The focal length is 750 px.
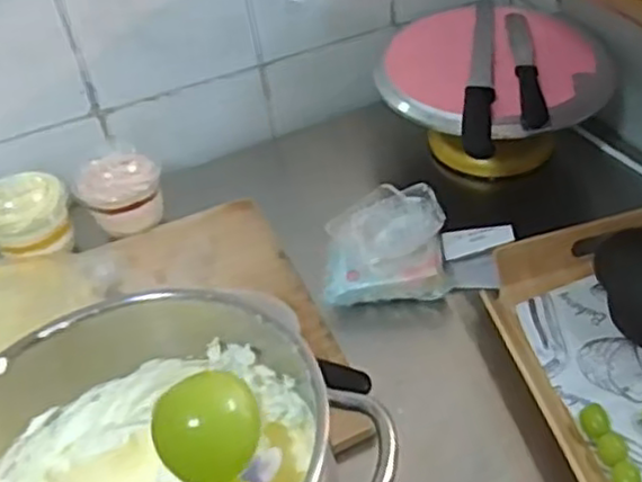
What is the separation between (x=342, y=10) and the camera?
0.990 m

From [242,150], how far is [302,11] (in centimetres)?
20.7

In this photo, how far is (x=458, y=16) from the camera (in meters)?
0.985

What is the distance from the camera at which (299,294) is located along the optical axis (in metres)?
0.803

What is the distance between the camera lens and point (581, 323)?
74.0 cm

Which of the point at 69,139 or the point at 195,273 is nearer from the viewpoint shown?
the point at 195,273

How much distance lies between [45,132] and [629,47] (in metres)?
0.691

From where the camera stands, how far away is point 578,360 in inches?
27.93

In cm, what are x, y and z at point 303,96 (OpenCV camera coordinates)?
(-2.1, -19.4, 101.8)

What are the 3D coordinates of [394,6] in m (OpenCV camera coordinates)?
(0.101, -0.323, 1.014)

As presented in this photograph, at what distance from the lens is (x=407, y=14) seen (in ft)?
3.374

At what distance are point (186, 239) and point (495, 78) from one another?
0.392 meters

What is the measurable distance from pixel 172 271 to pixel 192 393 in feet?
2.063

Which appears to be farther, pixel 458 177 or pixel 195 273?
pixel 458 177

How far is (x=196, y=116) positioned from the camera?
38.89 inches

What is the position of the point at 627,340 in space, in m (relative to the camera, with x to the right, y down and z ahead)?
(0.302, 0.100, 0.715)

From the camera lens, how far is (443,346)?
0.802 meters

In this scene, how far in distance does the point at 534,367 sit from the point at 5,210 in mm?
553

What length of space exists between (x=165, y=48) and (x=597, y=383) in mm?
614

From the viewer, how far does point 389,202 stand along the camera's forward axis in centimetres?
83.5
